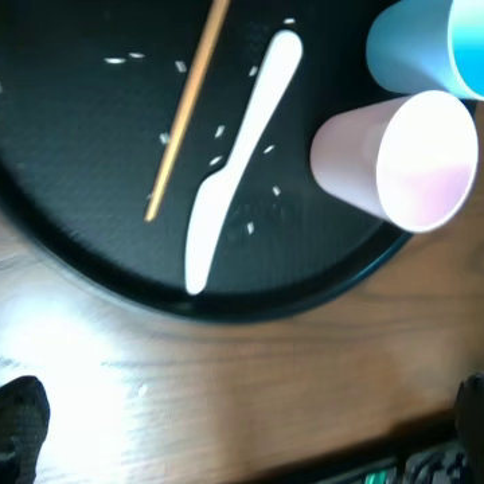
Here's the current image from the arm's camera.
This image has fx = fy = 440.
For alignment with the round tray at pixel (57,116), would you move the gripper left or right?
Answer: Left.
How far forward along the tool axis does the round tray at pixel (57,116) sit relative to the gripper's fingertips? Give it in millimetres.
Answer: About 166 mm.
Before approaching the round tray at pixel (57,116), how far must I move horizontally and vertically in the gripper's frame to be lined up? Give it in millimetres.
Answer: Left 104 mm, up 31 mm.
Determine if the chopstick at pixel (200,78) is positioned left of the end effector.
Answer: Yes.
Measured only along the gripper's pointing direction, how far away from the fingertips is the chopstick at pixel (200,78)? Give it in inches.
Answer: About 8.0 in.
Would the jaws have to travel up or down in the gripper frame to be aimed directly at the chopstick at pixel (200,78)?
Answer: Up.
